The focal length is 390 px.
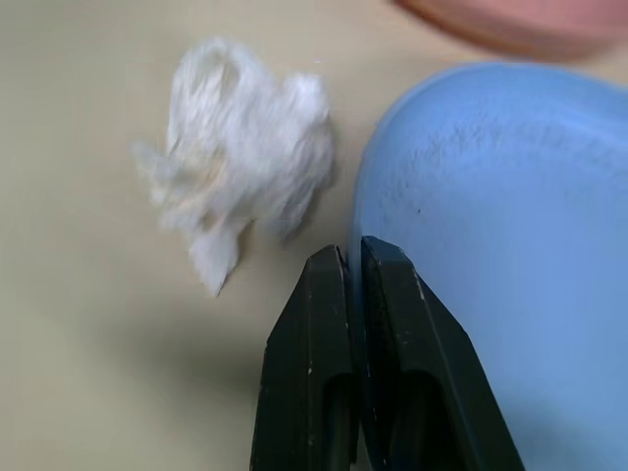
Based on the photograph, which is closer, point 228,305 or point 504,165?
point 228,305

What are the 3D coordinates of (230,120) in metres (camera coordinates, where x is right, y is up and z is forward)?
(-0.024, 0.035, 0.115)

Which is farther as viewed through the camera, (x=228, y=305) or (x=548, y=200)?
(x=548, y=200)

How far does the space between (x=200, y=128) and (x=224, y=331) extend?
63 millimetres

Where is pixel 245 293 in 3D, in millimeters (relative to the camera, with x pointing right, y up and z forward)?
(-20, -17, 117)

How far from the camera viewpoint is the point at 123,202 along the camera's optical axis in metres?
0.120

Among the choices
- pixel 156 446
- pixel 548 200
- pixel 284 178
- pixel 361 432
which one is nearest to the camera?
pixel 361 432

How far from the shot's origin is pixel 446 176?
5.41 inches

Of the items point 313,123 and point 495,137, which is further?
point 495,137

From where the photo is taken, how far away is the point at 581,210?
15.0 cm

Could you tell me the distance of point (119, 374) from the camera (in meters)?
0.101

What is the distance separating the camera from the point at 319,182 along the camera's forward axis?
0.131 m

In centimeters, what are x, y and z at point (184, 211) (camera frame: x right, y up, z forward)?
(-4.0, 0.8, 12.2)

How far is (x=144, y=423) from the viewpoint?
96 mm

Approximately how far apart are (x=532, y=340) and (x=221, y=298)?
92 millimetres

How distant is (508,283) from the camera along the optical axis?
4.89 inches

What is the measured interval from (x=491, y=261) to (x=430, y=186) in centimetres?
3.2

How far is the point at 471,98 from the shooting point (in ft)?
0.468

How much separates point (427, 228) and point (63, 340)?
0.111 m

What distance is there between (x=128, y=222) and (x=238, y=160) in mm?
40

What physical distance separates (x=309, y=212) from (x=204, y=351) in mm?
53

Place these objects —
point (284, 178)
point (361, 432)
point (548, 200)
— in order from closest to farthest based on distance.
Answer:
point (361, 432), point (284, 178), point (548, 200)

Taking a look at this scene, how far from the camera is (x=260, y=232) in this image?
4.82 inches
